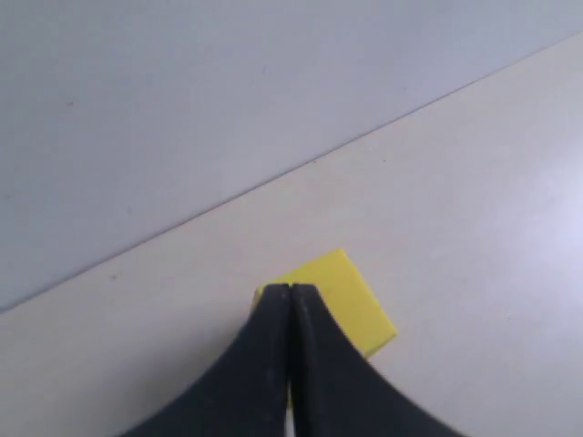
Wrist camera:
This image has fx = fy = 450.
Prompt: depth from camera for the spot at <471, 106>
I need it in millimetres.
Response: Its depth is about 456 millimetres.

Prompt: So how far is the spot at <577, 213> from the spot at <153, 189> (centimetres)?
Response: Estimated: 36.4 centimetres.

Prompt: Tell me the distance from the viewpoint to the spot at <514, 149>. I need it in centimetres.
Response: 43.4 centimetres or so.

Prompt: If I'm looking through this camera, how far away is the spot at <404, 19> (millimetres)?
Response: It's about 288 millimetres away.

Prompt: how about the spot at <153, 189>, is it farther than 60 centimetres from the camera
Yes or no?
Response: no

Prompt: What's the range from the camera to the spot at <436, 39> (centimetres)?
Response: It's roughly 33.8 centimetres from the lens.

